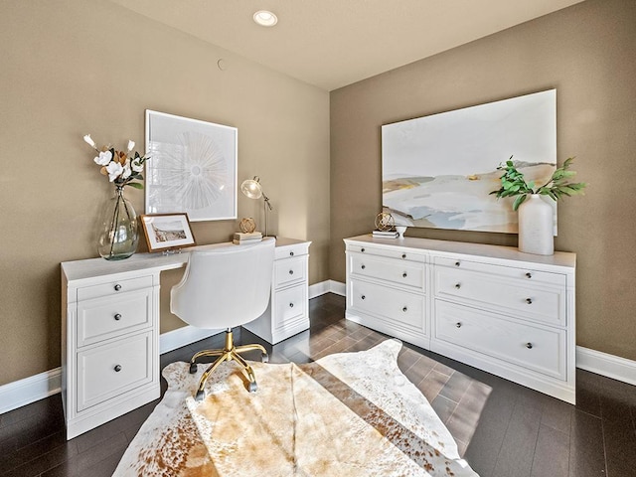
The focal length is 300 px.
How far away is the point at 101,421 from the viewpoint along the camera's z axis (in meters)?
1.73

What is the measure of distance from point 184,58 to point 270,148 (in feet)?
3.72

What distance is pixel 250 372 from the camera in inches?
79.7

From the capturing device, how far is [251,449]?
1513 mm

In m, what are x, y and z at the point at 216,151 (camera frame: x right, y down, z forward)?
(-0.96, -0.82, 2.84)

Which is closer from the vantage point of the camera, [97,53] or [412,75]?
[97,53]

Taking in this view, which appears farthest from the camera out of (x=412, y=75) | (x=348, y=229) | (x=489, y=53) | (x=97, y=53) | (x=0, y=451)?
(x=348, y=229)

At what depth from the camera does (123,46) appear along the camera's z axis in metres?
2.27

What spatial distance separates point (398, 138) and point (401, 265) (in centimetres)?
148

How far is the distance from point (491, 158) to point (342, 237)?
194 centimetres

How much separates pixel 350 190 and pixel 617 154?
2.46 m

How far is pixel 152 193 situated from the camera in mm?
2457

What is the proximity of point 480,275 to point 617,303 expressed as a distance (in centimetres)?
97

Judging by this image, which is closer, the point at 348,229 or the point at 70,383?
the point at 70,383

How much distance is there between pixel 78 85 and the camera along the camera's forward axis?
6.83 ft

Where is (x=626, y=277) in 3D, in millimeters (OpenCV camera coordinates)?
(2198, 280, 2146)

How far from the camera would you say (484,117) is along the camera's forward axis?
2.72 metres

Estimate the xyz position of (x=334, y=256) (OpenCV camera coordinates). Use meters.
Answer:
(0.22, 0.25, 4.11)

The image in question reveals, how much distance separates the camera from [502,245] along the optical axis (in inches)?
106

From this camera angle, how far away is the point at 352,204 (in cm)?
389

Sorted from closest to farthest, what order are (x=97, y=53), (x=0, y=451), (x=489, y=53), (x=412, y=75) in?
(x=0, y=451) < (x=97, y=53) < (x=489, y=53) < (x=412, y=75)

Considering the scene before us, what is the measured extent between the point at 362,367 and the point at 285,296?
93cm

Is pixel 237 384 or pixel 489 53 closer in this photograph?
pixel 237 384
